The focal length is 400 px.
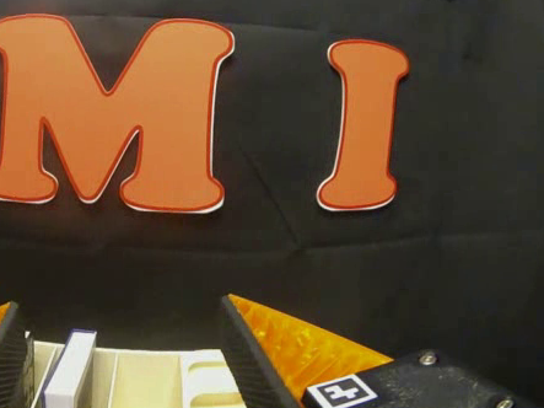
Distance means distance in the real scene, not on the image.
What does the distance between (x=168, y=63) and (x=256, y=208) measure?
0.27 m

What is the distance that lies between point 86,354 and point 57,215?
0.846 feet

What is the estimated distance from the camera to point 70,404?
0.933ft

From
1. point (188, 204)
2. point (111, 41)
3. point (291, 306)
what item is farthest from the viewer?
point (291, 306)

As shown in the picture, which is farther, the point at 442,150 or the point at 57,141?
the point at 442,150

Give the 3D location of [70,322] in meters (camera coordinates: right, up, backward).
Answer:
(-0.317, -0.246, -0.587)

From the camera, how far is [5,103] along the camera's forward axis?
0.44 m

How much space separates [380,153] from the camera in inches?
25.31

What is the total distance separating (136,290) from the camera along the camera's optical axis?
59.6 cm

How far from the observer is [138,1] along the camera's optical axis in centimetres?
46.8

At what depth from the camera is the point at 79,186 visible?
0.51 metres

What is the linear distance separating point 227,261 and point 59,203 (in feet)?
0.92

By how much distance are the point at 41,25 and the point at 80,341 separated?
0.49 metres

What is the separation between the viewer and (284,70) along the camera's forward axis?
1.824ft

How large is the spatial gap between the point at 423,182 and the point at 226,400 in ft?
1.66

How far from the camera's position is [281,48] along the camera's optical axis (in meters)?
0.55

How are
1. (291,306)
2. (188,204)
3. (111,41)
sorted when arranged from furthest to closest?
(291,306), (188,204), (111,41)

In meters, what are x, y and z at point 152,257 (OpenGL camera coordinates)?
(-0.177, -0.096, -0.583)

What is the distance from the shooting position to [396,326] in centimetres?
78.8

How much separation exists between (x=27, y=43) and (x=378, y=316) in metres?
0.83

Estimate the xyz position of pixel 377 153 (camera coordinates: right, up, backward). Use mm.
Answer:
(181, 85, -642)

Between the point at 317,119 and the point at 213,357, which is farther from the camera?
the point at 317,119

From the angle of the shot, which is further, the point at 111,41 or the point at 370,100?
the point at 370,100
